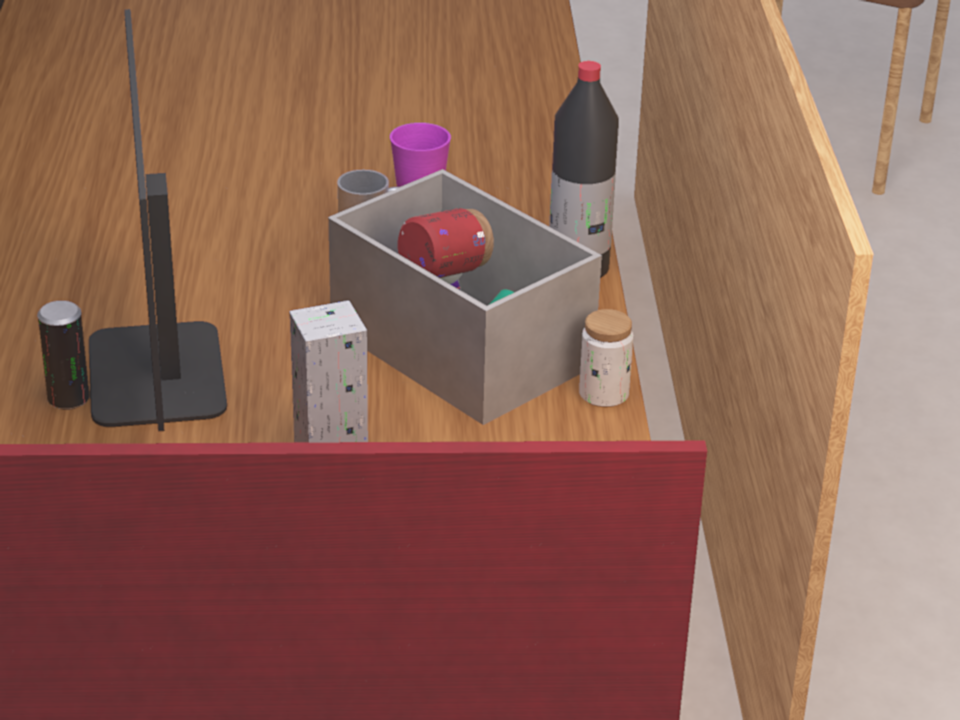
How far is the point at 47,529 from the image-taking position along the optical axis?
7.190ft

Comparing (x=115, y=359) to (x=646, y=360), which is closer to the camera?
(x=115, y=359)

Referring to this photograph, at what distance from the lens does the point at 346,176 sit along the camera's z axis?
9.661 ft

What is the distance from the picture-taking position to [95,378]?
262.2cm

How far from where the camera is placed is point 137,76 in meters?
3.373

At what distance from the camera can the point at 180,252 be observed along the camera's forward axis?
2.907m

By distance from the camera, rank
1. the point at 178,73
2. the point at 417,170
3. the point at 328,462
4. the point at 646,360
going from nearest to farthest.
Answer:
the point at 328,462 → the point at 417,170 → the point at 178,73 → the point at 646,360

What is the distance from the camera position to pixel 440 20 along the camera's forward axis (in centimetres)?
358.3

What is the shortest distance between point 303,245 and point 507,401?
498mm

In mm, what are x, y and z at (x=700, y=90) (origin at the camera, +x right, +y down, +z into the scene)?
(370, -452, 3438)

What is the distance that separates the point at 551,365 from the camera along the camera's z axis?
261.9 centimetres

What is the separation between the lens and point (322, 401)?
2.425 meters

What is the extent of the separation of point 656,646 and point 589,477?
25.5cm

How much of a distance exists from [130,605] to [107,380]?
44.8 cm

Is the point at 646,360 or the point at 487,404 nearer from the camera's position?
the point at 487,404

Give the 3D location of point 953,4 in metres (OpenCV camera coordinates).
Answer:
(1.215, -0.912, 5.255)

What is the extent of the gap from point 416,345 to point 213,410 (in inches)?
10.64

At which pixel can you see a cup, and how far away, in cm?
(418, 151), 293.7 cm

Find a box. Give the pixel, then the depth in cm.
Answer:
[329,374], 240.7 cm
